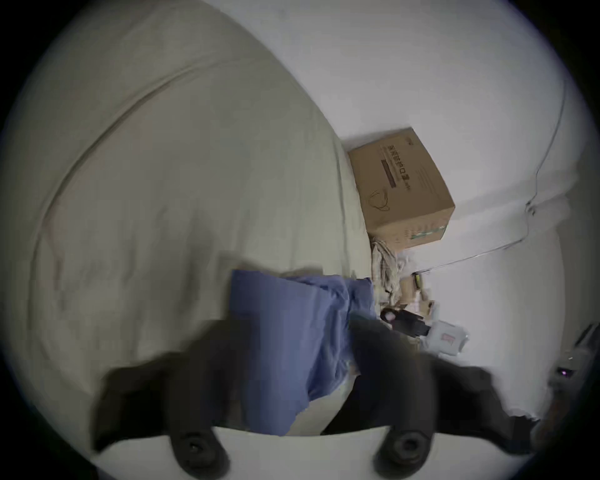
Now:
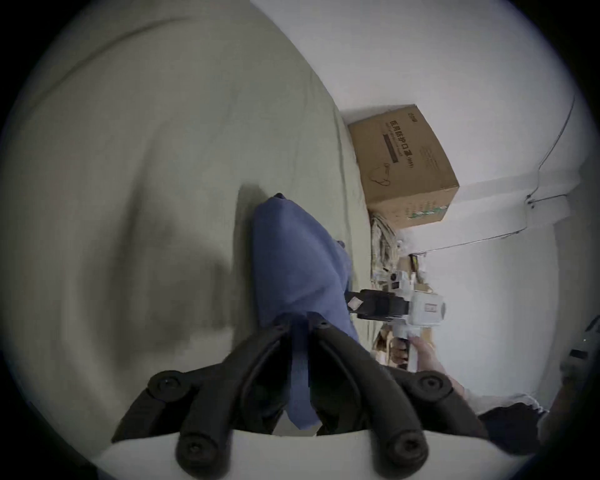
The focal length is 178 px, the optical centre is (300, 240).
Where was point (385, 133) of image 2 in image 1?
[383, 159]
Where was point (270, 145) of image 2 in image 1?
[279, 197]
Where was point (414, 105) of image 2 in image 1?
[411, 128]
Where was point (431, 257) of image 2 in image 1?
[433, 275]
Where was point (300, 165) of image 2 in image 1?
[303, 209]
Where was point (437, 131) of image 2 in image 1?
[433, 151]
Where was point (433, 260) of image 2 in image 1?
[436, 278]
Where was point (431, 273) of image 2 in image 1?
[435, 290]
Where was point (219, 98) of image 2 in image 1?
[237, 161]
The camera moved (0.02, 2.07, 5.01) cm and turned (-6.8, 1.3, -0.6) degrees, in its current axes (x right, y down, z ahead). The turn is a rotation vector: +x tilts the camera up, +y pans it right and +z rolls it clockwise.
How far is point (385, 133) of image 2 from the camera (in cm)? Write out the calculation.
In image 1: (383, 159)
Lens distortion: too large to triangulate
Estimated depth ≈ 82.7 cm
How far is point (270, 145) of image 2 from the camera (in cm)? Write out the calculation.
In image 1: (279, 197)
Lens distortion: too large to triangulate
Estimated depth ≈ 18.6 cm
